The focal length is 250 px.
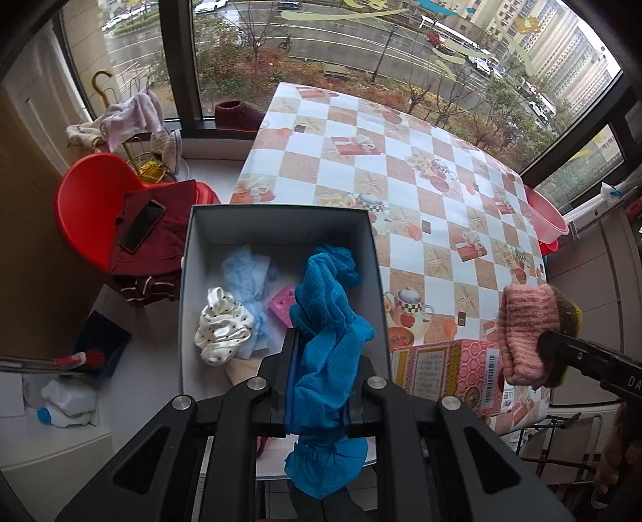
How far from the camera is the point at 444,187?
459 mm

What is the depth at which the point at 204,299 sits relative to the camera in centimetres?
30.1

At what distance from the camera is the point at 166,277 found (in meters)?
0.526

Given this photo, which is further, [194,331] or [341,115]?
[341,115]

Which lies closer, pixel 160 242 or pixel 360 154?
pixel 360 154

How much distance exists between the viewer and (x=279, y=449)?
0.249 m

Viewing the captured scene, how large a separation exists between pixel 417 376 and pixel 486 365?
8.6cm

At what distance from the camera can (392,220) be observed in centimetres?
40.2

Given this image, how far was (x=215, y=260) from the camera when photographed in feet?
1.061

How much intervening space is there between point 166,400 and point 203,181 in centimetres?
92.5

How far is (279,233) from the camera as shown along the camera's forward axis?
0.318m

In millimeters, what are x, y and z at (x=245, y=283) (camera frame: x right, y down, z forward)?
(-82, 11, 282)

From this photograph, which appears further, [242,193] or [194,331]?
[242,193]

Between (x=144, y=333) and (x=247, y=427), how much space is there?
939 mm

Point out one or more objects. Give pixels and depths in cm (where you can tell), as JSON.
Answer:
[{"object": "pink sponge", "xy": [283, 305]}, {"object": "white dotted scrunchie", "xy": [223, 327], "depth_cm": 22.4}, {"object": "blue cloth", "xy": [327, 341], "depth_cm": 9.3}, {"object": "open grey box", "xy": [281, 225], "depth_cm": 29.7}, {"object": "phone", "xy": [141, 225], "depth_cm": 55.2}, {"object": "red chair", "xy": [92, 209]}]

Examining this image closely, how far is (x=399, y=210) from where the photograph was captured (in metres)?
0.412

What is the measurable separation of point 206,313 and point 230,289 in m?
0.061

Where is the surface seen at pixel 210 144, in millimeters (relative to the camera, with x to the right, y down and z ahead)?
(-471, -581, 928)
